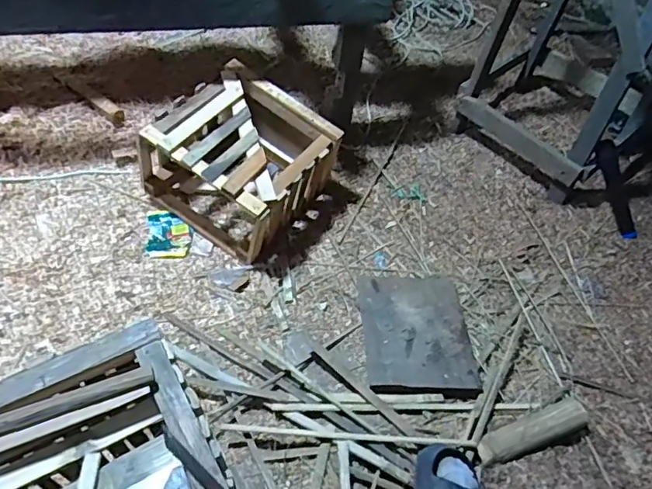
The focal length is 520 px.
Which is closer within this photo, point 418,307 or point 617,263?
point 418,307

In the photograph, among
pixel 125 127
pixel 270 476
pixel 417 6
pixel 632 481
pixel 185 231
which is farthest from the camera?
pixel 417 6

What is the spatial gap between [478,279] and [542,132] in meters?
0.633

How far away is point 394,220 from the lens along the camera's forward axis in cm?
125.5

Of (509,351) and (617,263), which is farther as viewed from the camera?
(617,263)

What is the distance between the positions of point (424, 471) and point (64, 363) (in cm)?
56.0

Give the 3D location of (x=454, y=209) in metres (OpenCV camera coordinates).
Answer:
(0.323, -0.087, 1.306)

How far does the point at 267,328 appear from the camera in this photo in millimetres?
1018

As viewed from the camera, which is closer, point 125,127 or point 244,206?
point 244,206

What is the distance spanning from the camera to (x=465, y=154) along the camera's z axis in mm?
1448

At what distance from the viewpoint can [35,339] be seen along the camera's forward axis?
0.958 m

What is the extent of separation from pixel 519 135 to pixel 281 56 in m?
0.702

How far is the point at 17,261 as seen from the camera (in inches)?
41.43

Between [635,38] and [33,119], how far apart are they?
1313 mm

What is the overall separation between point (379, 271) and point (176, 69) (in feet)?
2.502

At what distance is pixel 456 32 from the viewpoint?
1929mm

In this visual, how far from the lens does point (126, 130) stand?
49.72 inches

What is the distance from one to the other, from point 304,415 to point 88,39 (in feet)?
3.685

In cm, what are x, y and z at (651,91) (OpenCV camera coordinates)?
(86.6, -40.6, 138.2)

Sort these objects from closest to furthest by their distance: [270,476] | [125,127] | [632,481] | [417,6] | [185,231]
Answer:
1. [270,476]
2. [632,481]
3. [185,231]
4. [125,127]
5. [417,6]

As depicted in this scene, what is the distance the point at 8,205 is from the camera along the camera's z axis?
1.127 m

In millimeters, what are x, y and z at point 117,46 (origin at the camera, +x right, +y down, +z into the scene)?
(-542, -516, 1351)

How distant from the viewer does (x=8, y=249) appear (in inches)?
41.96
